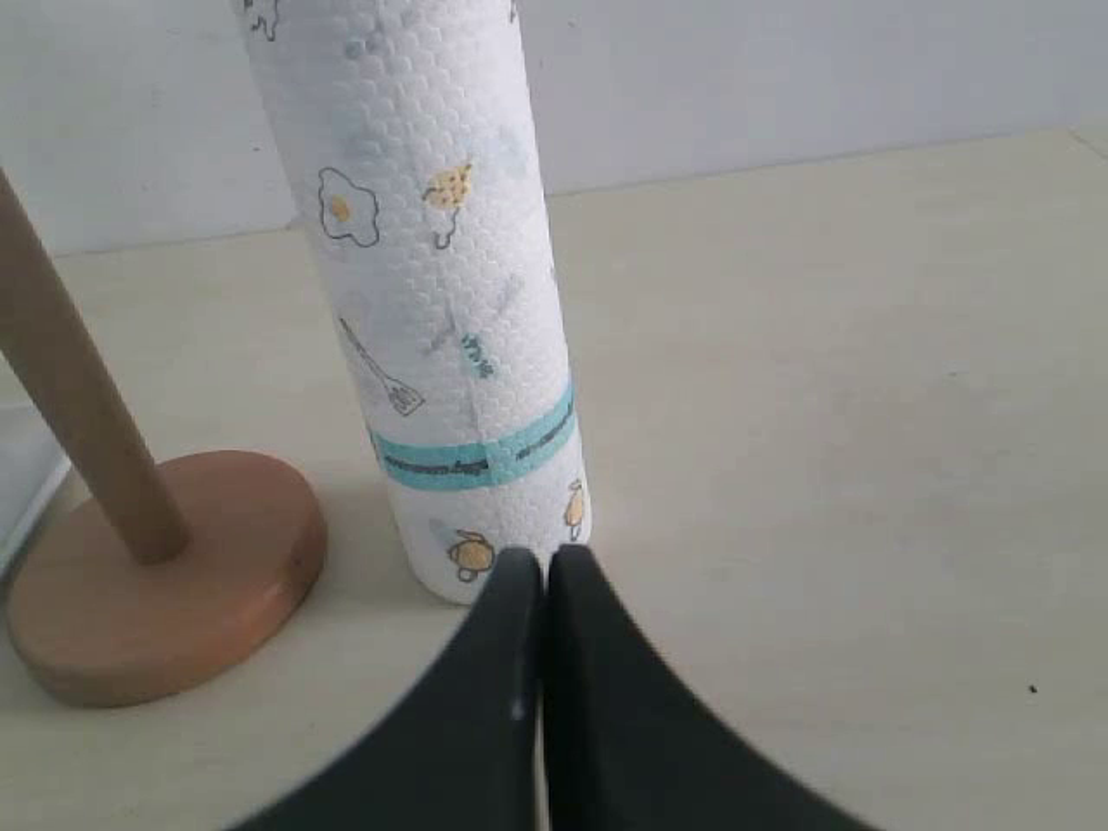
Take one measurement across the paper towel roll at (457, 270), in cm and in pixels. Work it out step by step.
Real size ~ 7.4 cm
Endpoints: (334, 306), (549, 244)
Size in pixels = sqrt((549 - 334)**2 + (306 - 244)**2) = 224 px
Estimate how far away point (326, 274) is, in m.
0.278
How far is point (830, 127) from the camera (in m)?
0.657
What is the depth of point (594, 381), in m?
0.466
